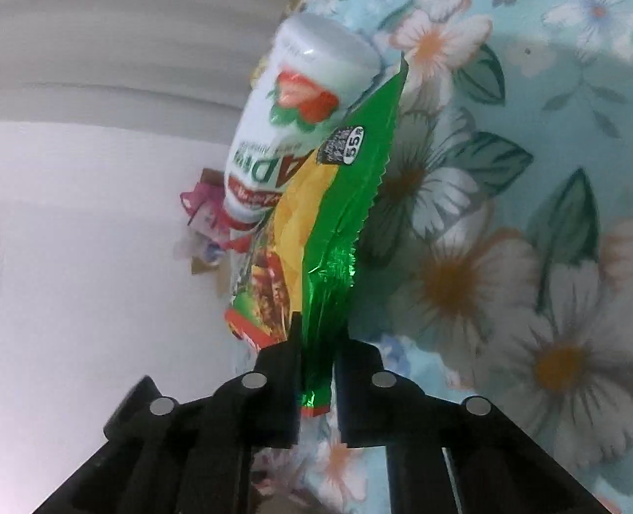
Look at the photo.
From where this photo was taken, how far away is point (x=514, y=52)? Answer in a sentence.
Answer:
In camera coordinates, point (x=514, y=52) has a depth of 7.3cm.
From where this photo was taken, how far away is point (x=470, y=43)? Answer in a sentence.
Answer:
In camera coordinates, point (x=470, y=43) has a depth of 8.9cm.
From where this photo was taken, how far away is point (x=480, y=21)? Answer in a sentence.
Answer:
In camera coordinates, point (x=480, y=21) has a depth of 8.3cm.
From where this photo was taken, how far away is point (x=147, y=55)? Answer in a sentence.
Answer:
In camera coordinates, point (x=147, y=55) has a depth of 84.4cm.
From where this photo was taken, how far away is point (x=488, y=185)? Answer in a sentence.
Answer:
In camera coordinates, point (x=488, y=185) has a depth of 8.8cm.
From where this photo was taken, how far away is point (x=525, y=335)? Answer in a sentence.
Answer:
In camera coordinates, point (x=525, y=335) has a depth of 7.3cm.
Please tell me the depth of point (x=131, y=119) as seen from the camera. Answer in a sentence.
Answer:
The distance between the camera and point (x=131, y=119) comes out to 100.6cm.
